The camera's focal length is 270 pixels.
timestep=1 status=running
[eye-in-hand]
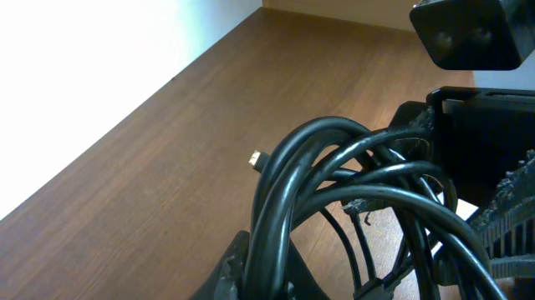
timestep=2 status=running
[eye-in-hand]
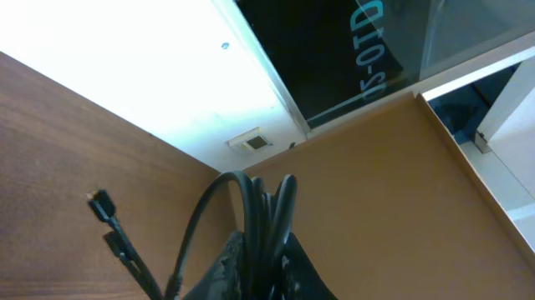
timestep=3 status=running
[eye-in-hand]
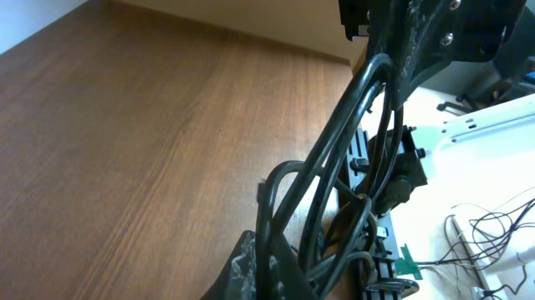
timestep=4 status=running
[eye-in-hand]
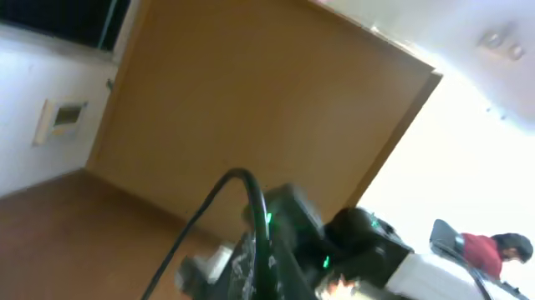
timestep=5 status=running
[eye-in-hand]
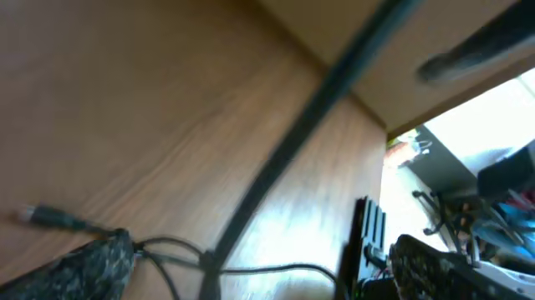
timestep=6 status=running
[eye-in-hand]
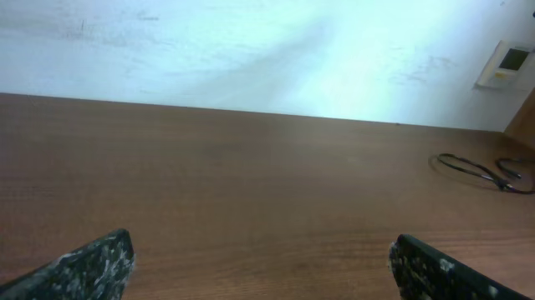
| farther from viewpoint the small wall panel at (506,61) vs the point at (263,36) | The small wall panel at (506,61) |
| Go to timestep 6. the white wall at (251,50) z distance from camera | 58 cm |
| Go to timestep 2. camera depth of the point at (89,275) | 46 cm |
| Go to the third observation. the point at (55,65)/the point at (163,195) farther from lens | The point at (55,65) |
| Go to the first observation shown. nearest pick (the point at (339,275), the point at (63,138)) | The point at (339,275) |
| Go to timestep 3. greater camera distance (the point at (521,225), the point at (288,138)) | The point at (521,225) |
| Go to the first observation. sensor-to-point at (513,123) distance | 13 cm |
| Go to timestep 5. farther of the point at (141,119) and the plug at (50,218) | The point at (141,119) |
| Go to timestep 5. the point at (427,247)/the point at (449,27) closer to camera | The point at (427,247) |
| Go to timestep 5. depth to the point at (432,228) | 233 cm |
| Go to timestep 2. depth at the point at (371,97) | 101 cm |
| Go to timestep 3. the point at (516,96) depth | 199 cm |
